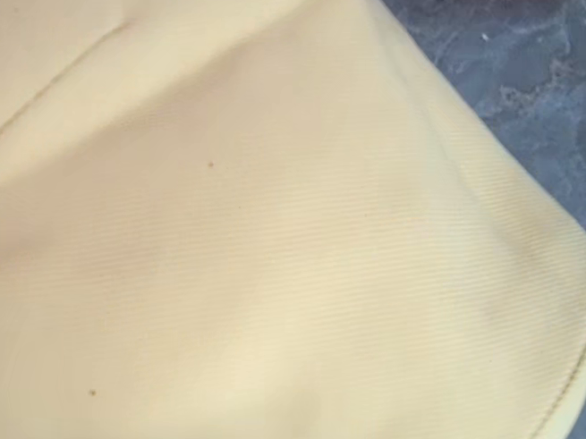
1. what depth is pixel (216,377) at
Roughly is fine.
Looks like 4 inches.
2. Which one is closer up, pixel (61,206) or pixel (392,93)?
Going with pixel (61,206).
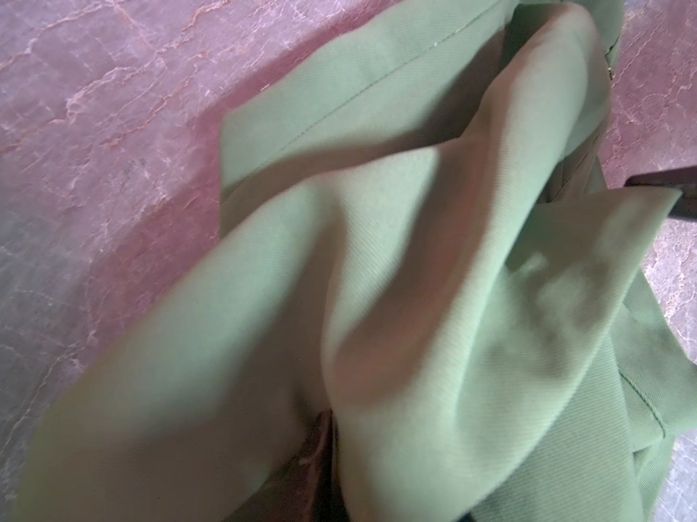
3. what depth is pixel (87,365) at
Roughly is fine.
Looks like 6 inches.
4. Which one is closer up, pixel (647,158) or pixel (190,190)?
Going with pixel (190,190).
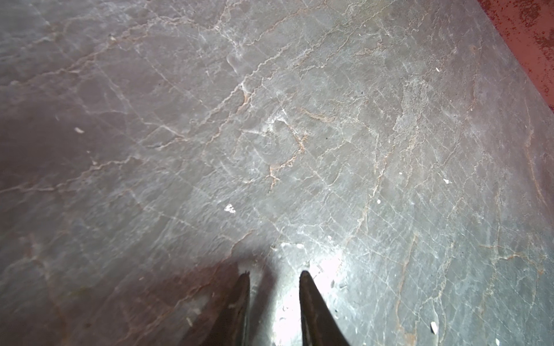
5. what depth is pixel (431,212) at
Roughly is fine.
Looks like 7 inches.
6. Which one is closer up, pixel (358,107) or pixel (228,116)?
Going with pixel (228,116).
